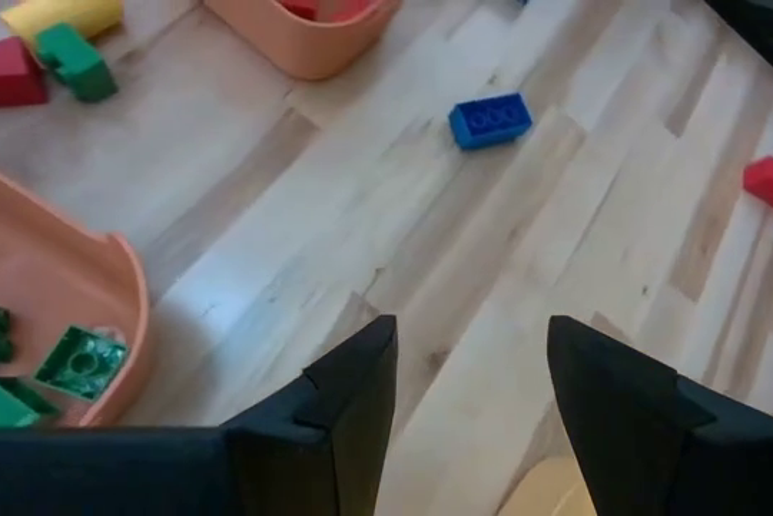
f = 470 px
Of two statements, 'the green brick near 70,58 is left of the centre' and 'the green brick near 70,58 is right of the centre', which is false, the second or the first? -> the second
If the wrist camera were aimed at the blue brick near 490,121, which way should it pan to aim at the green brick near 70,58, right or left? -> left
